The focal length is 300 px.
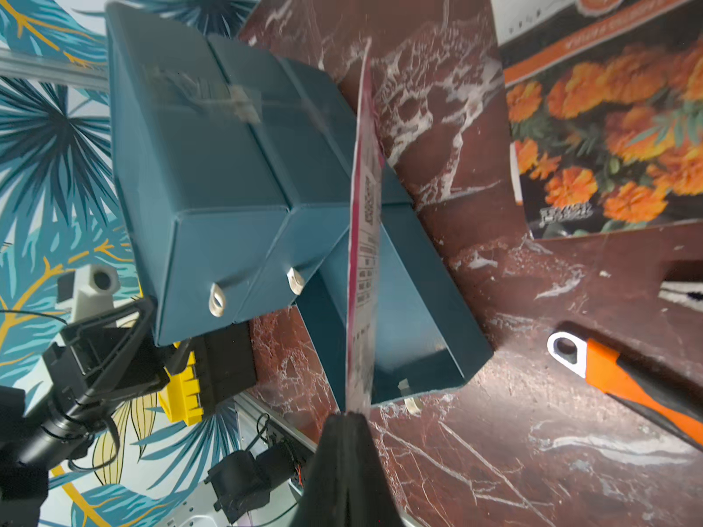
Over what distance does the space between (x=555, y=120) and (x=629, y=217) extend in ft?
0.240

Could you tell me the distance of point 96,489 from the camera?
2.071 ft

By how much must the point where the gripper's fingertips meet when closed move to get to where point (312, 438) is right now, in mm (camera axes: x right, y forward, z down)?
(-71, 449, 250)

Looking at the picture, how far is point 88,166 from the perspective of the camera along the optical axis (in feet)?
2.052

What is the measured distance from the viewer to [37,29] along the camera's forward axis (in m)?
0.496

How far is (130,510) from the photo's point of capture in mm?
672

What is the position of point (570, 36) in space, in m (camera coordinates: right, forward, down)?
(0.140, 0.191, -0.135)

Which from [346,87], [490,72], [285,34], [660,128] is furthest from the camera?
[285,34]

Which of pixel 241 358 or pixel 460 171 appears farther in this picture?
pixel 241 358

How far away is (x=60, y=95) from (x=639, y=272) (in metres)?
0.954

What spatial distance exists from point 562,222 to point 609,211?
0.024 metres

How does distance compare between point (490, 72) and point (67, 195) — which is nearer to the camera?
point (490, 72)

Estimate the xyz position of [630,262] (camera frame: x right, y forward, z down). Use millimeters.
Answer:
(184, 202, -1)

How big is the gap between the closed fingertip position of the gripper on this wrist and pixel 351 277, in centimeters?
4.5

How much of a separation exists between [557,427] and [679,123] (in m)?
0.211

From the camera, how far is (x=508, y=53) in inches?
8.48

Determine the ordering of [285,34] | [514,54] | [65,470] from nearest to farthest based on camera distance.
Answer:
[514,54] < [285,34] < [65,470]

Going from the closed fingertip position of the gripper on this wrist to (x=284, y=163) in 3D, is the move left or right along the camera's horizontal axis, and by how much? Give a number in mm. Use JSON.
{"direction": "left", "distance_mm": 50}

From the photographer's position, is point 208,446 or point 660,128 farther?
point 208,446

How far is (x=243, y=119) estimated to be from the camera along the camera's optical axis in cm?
23.0

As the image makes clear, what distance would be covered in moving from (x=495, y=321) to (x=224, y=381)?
1.877 ft

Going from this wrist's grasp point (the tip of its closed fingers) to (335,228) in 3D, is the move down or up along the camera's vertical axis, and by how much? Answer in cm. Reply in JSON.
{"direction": "up", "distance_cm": 7.9}

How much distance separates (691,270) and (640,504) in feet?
0.517

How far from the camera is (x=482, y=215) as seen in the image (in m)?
0.265

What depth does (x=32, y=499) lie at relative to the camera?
287 millimetres

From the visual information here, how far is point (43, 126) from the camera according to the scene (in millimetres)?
579

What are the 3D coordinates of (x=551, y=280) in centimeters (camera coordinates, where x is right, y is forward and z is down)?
(15.5, 23.5, 1.2)
